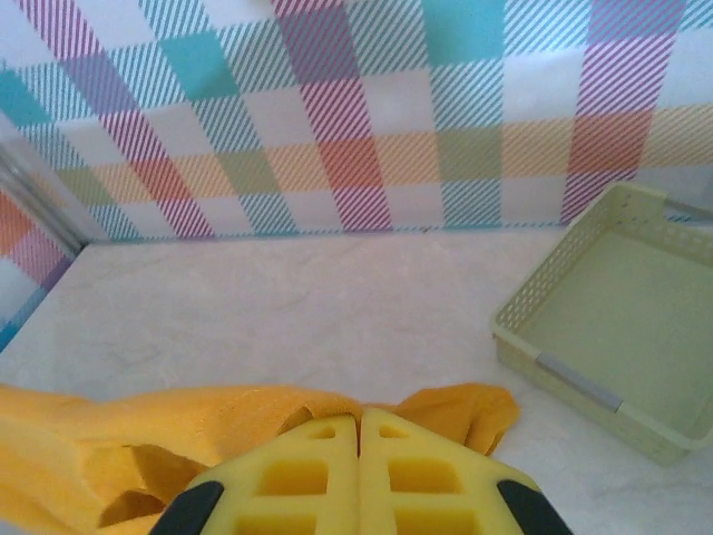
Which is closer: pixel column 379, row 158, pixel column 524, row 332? pixel column 524, row 332
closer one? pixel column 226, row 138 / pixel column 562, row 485 pixel column 562, row 485
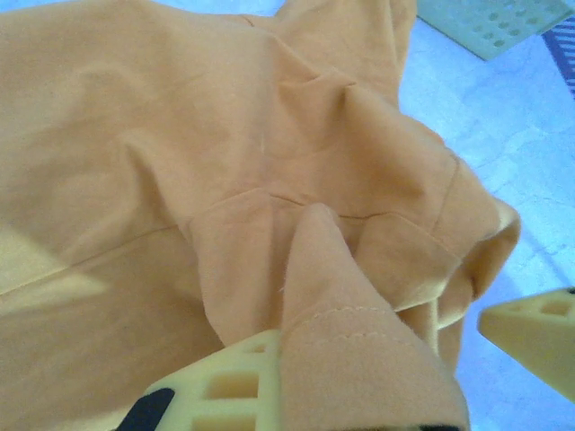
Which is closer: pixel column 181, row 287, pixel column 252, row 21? pixel column 181, row 287
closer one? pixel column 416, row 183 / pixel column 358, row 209 pixel column 416, row 183
